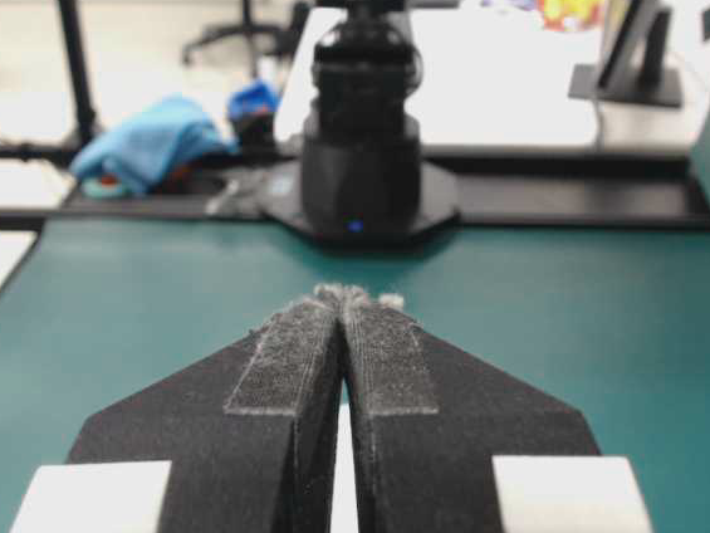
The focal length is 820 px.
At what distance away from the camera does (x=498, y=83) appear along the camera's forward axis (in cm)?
127.2

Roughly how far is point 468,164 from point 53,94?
103.40 inches

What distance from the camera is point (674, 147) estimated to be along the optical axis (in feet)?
3.40

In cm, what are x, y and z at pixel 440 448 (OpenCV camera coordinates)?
(0.8, 1.8, 7.9)

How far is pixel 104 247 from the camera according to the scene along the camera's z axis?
2.531 ft

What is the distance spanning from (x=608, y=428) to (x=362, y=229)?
0.959ft

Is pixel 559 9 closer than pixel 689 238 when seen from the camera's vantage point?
No

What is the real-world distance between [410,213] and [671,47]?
0.88 metres

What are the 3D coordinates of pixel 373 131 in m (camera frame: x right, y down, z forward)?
(0.017, -0.121, 0.733)

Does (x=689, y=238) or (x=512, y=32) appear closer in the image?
(x=689, y=238)

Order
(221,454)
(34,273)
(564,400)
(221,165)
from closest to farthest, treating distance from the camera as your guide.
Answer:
(221,454), (564,400), (34,273), (221,165)

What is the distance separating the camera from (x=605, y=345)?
0.65 m

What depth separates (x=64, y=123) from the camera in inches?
113.88

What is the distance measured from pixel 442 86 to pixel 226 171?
1.554ft

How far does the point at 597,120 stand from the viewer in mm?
1128

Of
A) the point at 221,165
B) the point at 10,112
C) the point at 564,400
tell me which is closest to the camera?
the point at 564,400

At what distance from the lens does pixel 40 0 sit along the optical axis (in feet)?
14.03

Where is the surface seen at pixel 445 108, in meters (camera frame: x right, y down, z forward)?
(0.127, -0.222, 1.154)

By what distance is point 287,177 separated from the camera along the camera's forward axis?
2.807 feet

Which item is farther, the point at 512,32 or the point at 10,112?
the point at 10,112

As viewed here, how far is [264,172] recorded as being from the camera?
886 mm

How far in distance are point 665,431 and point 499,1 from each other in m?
1.39

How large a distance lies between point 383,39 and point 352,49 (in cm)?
2.7
